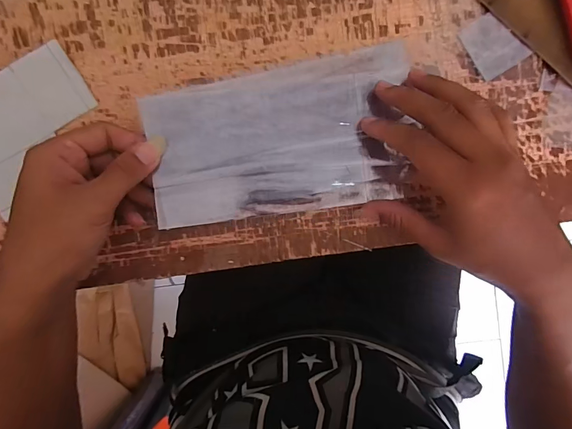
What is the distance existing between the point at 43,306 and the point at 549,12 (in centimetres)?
43.3

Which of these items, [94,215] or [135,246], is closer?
[94,215]

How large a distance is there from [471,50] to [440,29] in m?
0.031

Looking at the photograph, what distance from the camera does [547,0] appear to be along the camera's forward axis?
0.277 metres

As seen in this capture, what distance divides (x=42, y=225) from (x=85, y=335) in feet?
3.394

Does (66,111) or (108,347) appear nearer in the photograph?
(66,111)

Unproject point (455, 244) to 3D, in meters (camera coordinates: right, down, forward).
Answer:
(0.121, 0.021, 0.255)

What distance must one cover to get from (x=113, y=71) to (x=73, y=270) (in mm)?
167

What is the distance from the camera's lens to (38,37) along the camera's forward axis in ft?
0.982

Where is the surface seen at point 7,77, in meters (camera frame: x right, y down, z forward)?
(-0.228, -0.111, 0.292)

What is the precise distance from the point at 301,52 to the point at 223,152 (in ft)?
0.350

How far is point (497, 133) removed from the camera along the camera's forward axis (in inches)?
9.73

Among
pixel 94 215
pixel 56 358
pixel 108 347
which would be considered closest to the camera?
pixel 94 215

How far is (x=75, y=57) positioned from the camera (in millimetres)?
298

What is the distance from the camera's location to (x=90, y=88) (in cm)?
30.1

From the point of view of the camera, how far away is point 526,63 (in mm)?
294

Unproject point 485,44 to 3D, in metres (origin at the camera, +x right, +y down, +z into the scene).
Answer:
(0.164, -0.139, 0.293)

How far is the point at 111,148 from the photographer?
0.902ft

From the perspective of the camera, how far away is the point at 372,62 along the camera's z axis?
29.5cm

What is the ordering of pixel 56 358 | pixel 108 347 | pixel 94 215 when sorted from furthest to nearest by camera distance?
pixel 108 347, pixel 56 358, pixel 94 215

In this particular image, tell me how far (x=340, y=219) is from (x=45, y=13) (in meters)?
0.300

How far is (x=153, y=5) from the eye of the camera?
295mm
